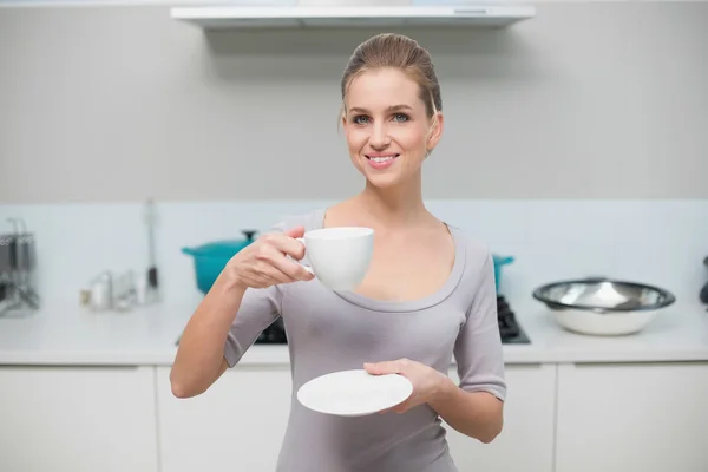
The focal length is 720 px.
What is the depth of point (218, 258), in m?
2.248
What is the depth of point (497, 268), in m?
2.225
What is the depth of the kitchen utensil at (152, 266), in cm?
248.2
